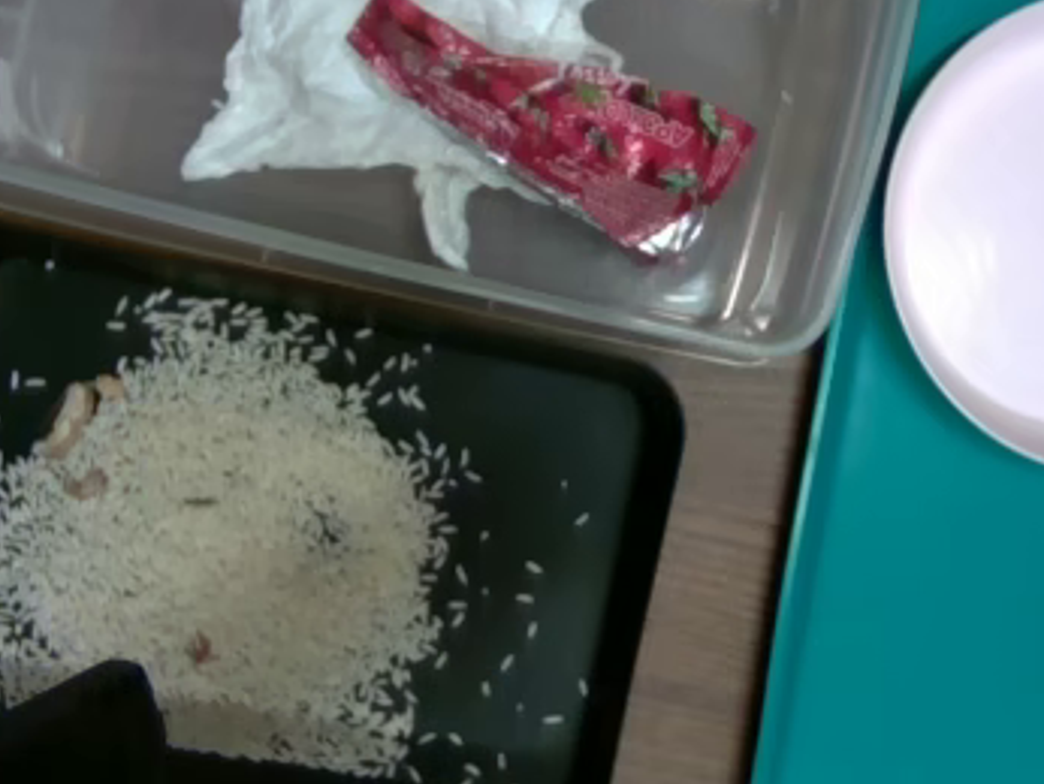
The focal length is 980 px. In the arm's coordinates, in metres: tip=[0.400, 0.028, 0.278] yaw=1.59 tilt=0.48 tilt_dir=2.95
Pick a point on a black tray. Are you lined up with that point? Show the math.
Black tray: pixel (565, 414)
Where the gripper would land: (553, 468)
Offset right in the image: about 0.005 m
Offset up in the image: about 0.021 m
Image right, in the arm's axes = (cos(yaw), sin(yaw)) = (cos(1.59), sin(1.59)) = (-0.019, 1.000)
Image up, in the arm's axes = (-sin(yaw), cos(yaw)) = (-1.000, -0.019)
Move = offset right * image right + offset up * image up = 0.005 * (-0.019, 1.000) + 0.021 * (-1.000, -0.019) = (-0.021, 0.005) m
New position = tip + move = (0.400, 0.028) + (-0.021, 0.005) = (0.379, 0.033) m
Length of the move = sqrt((-0.021)^2 + 0.005^2) = 0.022 m
Lined up (within 0.02 m)? 0.022 >= 0.02, so no
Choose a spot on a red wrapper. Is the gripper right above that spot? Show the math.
Red wrapper: pixel (635, 152)
Where the gripper would land: (553, 468)
Offset right in the image: about 0.026 m
Offset up in the image: about 0.113 m
Image right, in the arm's axes = (cos(yaw), sin(yaw)) = (cos(1.59), sin(1.59)) = (-0.019, 1.000)
Image up, in the arm's axes = (-sin(yaw), cos(yaw)) = (-1.000, -0.019)
Move = offset right * image right + offset up * image up = 0.026 * (-0.019, 1.000) + 0.113 * (-1.000, -0.019) = (-0.113, 0.024) m
New position = tip + move = (0.400, 0.028) + (-0.113, 0.024) = (0.287, 0.052) m
Length of the move = sqrt((-0.113)^2 + 0.024^2) = 0.116 m
Lined up (within 0.02 m)? 0.116 >= 0.02, so no
